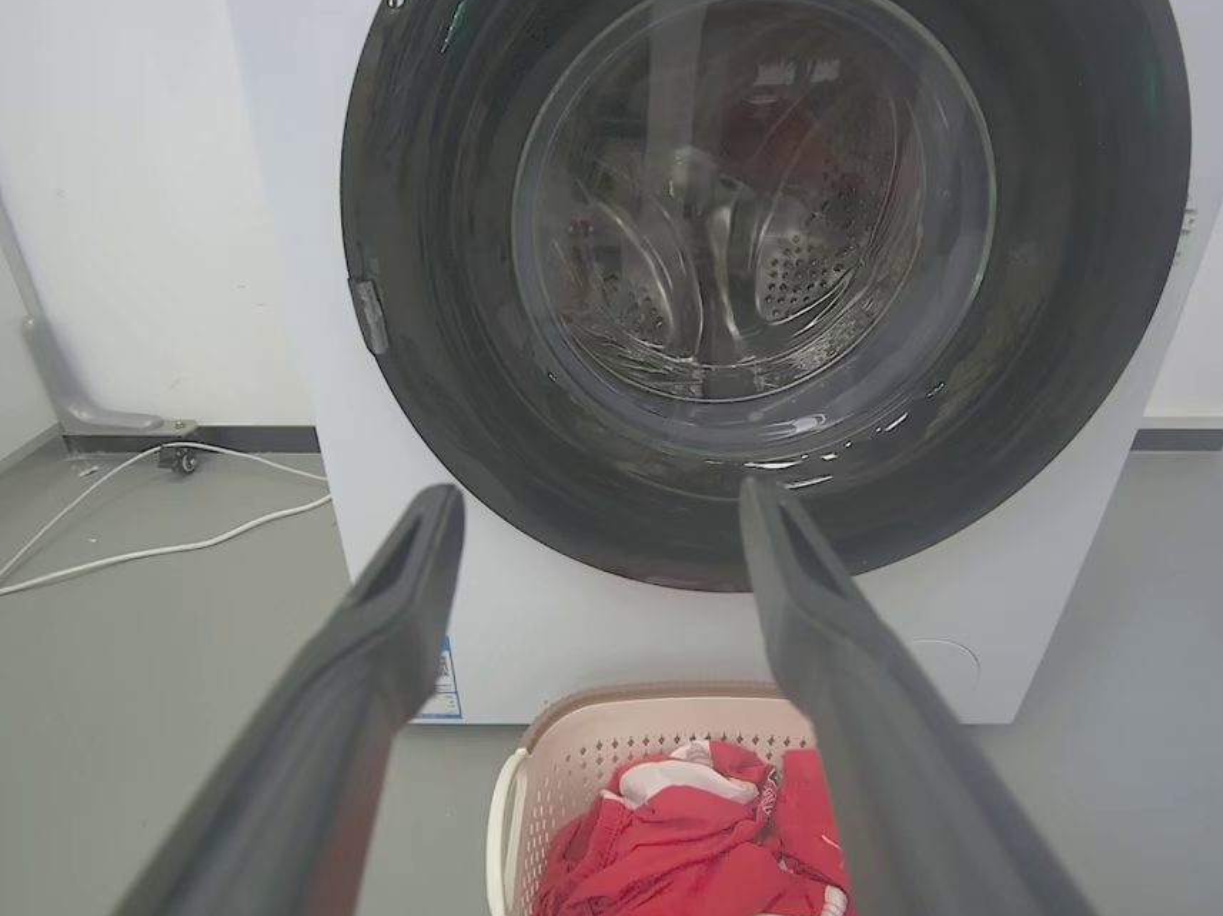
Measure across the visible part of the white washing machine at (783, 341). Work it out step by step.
Physical size ≈ 60.1 cm
Opposite edges: (298, 341), (1166, 341)
Size in pixels = 1166 - 298 = 868 px
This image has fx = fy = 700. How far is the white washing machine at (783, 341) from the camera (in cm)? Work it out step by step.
Distance = focal length · physical size / size in pixels = 700 · 60.1 / 868 = 48.5 cm
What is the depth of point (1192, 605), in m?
0.864
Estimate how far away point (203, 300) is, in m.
1.071
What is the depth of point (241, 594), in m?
0.895
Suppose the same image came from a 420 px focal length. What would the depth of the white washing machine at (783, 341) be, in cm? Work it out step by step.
Distance = focal length · physical size / size in pixels = 420 · 60.1 / 868 = 29.1 cm
